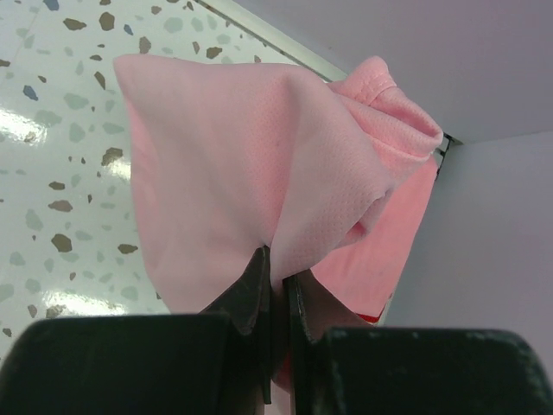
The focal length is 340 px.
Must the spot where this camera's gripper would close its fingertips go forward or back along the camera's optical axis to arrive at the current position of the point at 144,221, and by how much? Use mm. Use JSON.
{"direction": "forward", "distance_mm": 99}

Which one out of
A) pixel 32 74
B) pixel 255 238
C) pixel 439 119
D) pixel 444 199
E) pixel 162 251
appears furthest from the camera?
pixel 444 199

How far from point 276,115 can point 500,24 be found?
11.04 inches

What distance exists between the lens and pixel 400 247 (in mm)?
391

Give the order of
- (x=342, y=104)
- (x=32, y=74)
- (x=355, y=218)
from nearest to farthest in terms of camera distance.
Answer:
(x=355, y=218) → (x=342, y=104) → (x=32, y=74)

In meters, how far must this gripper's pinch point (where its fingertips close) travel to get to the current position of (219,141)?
0.06

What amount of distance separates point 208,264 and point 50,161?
10.09 inches

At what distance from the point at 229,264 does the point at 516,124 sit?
1.467 ft

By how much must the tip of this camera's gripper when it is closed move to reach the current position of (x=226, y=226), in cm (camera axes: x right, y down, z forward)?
(-2.6, -1.1, 1.8)

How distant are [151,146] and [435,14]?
11.12 inches

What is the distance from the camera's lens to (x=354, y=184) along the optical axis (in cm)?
10.5

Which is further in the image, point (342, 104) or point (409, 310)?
point (409, 310)

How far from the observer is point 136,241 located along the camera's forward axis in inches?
14.59

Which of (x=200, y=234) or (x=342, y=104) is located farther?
(x=200, y=234)

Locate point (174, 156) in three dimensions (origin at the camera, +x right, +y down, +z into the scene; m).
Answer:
(-0.064, -0.033, 0.200)

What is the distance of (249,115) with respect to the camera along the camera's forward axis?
0.14 m

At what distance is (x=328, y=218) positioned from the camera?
0.11 meters

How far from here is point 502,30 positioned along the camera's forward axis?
30.2 centimetres

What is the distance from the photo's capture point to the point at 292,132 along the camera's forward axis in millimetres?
138

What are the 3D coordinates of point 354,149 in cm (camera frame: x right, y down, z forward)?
(2.3, -2.1, 11.2)

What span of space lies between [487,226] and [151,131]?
432mm

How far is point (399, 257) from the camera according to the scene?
15.46 inches

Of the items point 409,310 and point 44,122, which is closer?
point 44,122

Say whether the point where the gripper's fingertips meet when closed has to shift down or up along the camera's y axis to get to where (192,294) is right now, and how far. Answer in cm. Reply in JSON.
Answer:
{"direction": "down", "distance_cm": 3.2}

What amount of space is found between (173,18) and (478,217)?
0.46 metres

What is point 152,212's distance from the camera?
0.791 feet

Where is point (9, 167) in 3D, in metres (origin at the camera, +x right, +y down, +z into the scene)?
(-0.265, -0.044, 0.325)
